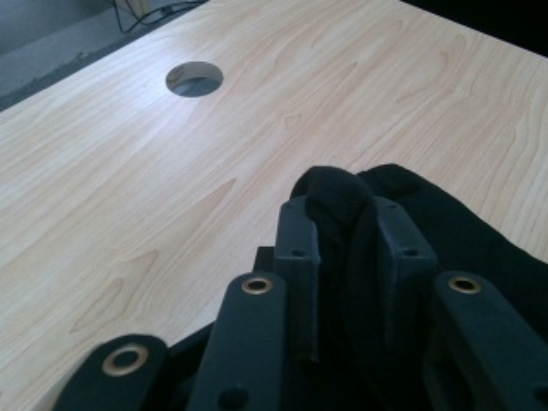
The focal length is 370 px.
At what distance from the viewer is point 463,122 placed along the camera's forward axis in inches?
11.86

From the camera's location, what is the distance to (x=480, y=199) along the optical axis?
256 millimetres

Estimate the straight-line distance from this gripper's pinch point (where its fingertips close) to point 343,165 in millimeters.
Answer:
170

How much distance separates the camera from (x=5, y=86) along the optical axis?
1204 mm

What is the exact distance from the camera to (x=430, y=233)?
0.216 metres

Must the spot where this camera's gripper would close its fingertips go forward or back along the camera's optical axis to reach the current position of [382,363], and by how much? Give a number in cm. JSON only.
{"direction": "back", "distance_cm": 3.1}

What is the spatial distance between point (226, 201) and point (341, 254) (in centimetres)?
17.0

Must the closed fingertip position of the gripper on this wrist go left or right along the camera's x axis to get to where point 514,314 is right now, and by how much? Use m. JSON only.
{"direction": "right", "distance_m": 0.023}

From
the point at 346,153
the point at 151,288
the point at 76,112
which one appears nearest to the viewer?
the point at 151,288

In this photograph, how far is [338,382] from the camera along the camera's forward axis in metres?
0.086

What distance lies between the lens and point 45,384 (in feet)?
0.635

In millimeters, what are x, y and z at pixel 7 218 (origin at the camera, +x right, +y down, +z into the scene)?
(-170, 8, 250)

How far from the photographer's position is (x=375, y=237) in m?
0.093

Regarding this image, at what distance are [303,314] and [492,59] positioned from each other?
15.07 inches

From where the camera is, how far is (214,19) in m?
0.383

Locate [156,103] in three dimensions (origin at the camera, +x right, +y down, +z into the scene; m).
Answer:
(-0.095, -0.083, 0.311)

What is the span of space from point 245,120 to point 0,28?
1533 millimetres

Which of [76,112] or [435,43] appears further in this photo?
[435,43]

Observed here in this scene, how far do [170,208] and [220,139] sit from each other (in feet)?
0.225

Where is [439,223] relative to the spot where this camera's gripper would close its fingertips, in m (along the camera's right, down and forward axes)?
(0.082, 0.003, 0.106)

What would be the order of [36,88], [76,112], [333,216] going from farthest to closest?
[36,88] > [76,112] > [333,216]

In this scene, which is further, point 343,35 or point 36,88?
point 36,88

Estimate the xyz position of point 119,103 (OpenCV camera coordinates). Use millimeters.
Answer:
(-125, -83, 311)

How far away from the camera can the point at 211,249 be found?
0.773 feet

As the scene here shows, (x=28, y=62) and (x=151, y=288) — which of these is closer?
(x=151, y=288)

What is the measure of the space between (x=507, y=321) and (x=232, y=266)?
0.183 metres

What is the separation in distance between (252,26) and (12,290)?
0.305 meters
